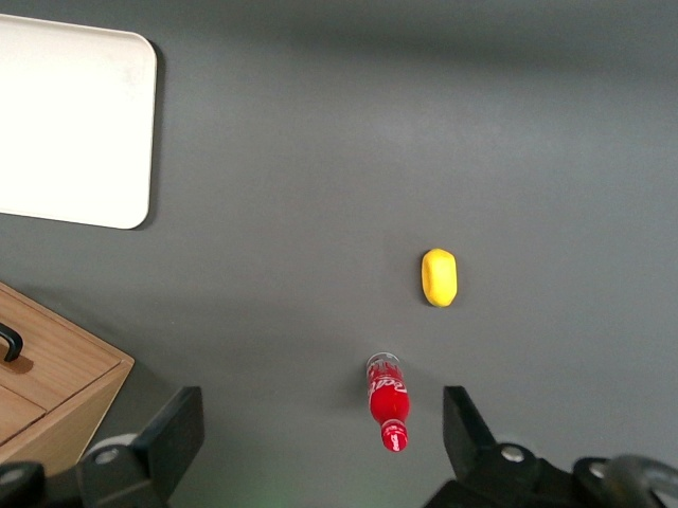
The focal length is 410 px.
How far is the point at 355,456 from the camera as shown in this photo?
2.132 ft

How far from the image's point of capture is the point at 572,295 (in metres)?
0.607

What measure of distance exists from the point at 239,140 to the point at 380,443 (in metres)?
0.511

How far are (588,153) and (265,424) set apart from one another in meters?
0.630

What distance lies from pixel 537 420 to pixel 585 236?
29.6cm

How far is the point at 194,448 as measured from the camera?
13.1 centimetres

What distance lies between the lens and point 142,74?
0.558m

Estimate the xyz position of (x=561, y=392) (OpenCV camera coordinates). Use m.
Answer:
(0.339, 0.215, 0.631)

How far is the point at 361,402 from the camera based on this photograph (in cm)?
63.5

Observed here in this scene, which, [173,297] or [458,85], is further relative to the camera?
[173,297]

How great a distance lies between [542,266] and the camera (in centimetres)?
60.0

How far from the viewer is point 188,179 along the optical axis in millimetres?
583

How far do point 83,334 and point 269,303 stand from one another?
28.5 cm

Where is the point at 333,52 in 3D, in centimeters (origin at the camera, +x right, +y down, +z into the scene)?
(-1.5, -27.6, 55.5)

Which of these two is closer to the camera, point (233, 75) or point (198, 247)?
point (233, 75)

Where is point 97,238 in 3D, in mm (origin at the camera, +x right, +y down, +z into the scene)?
(-363, -23, 597)

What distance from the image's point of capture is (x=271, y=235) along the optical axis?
59.4 centimetres

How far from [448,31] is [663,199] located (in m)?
0.392

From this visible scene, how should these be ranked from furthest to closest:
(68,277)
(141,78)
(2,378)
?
(68,277), (141,78), (2,378)

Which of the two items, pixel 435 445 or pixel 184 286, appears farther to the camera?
pixel 435 445

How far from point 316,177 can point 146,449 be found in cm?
50.2

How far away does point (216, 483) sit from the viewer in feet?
2.158

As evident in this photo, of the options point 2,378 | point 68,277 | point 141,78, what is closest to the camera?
point 2,378
